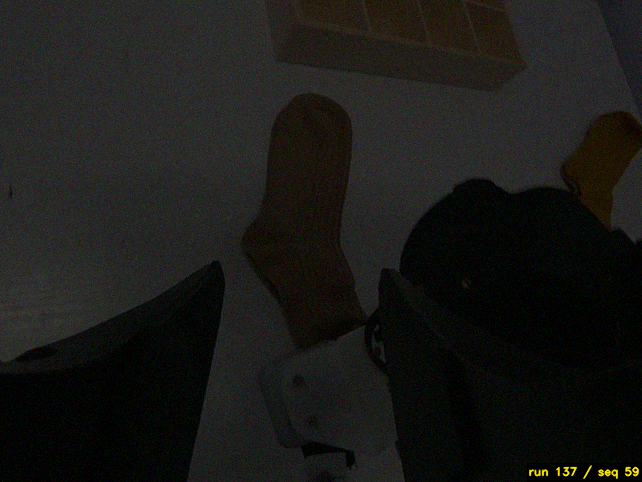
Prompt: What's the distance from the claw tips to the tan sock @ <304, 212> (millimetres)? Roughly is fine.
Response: Roughly 241mm

